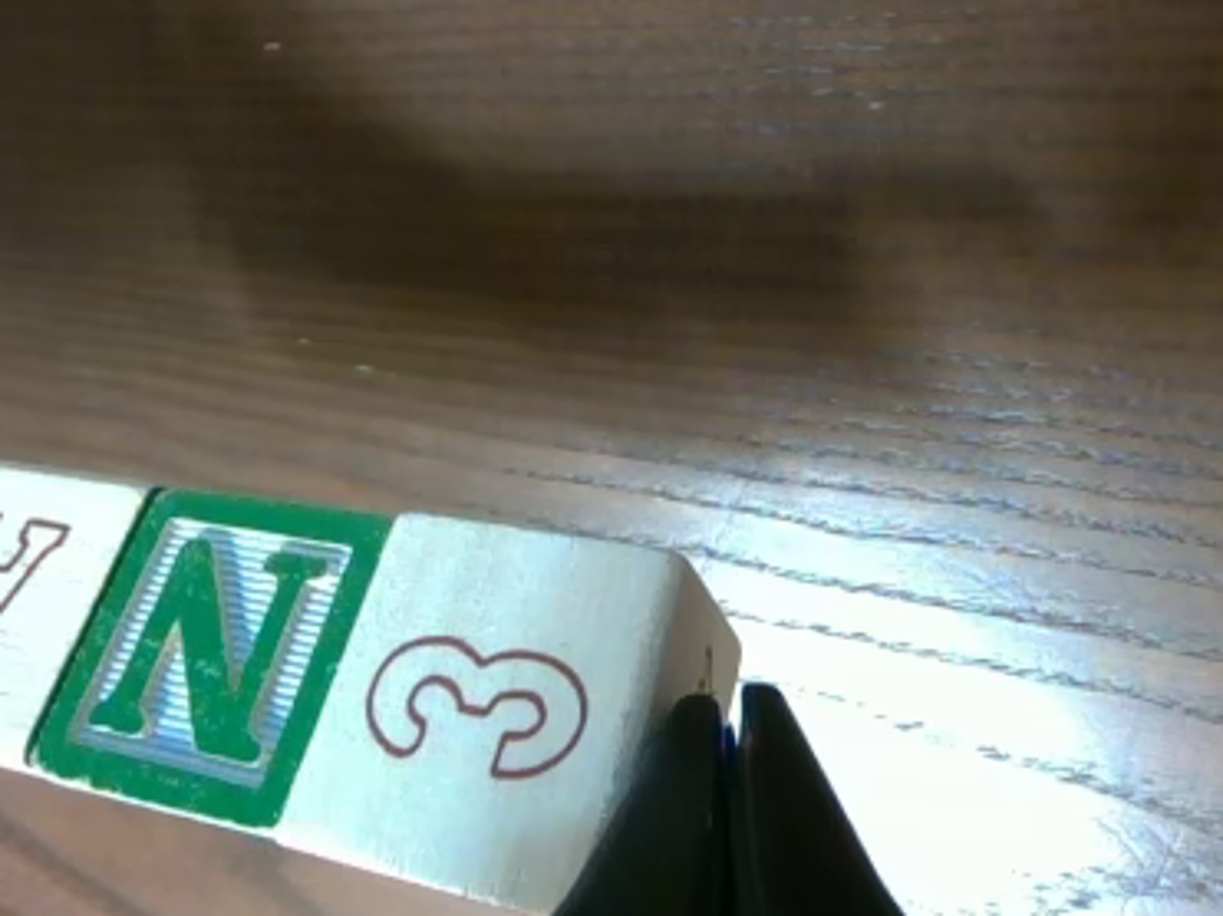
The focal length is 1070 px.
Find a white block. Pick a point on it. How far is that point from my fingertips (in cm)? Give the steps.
Where the fingertips would meet: pixel (700, 780), depth ≈ 9.5 cm
White block: pixel (532, 644), depth ≈ 9.1 cm
Ahead = object depth - fingertip depth = 9.1 - 9.5 = -0.4 cm
Right of the fingertips ≈ -1.4 cm
Down from the fingertips ≈ -1.3 cm
Distance = √(ahead² + right² + down²) = √((-0.4)² + (-1.4)² + (-1.3)²) = 2.0 cm
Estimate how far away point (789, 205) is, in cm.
15.9
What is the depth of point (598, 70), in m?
0.166
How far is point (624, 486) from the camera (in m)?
0.175
